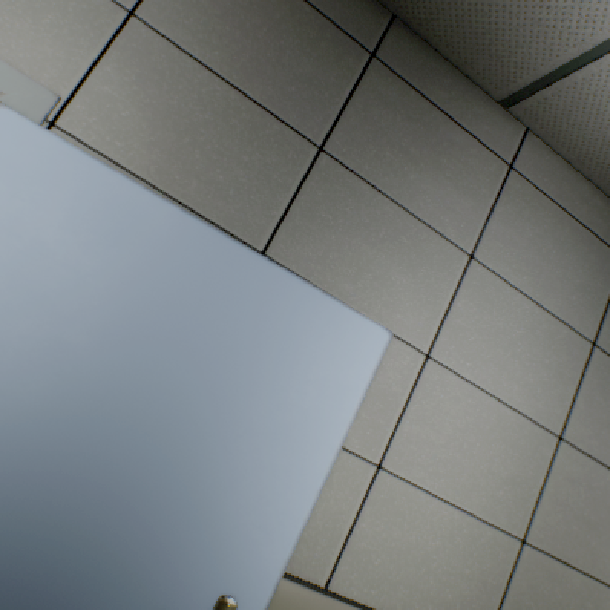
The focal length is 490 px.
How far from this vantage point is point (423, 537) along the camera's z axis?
6.62ft

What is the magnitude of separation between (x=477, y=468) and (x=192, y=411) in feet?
4.24

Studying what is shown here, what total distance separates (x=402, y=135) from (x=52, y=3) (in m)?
1.36

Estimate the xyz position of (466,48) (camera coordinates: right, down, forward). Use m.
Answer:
(0.67, -1.07, 2.02)

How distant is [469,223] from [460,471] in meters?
1.06

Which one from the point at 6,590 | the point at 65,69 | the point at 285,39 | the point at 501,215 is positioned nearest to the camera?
the point at 6,590

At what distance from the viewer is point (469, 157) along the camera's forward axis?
2171mm

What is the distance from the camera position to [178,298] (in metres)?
1.53

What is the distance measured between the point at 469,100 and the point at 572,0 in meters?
0.57

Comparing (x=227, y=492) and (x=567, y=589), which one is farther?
(x=567, y=589)

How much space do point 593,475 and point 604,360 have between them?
55 centimetres

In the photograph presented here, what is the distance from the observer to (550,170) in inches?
92.3

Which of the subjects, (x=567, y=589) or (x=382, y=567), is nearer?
(x=382, y=567)

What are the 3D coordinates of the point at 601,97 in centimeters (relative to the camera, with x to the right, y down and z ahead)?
(118, -83, 195)

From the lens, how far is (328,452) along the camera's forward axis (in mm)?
1638

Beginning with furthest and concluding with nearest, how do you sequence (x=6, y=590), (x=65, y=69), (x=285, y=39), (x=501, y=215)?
(x=501, y=215)
(x=285, y=39)
(x=65, y=69)
(x=6, y=590)

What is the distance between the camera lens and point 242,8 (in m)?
1.81

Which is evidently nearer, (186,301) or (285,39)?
(186,301)

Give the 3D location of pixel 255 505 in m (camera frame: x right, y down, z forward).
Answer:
(-0.16, 0.62, 1.56)

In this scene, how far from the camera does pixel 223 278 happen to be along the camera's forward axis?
1.58 metres

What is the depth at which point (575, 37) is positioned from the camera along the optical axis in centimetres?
177

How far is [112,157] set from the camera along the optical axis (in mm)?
1628

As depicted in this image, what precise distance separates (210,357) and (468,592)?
59.5 inches
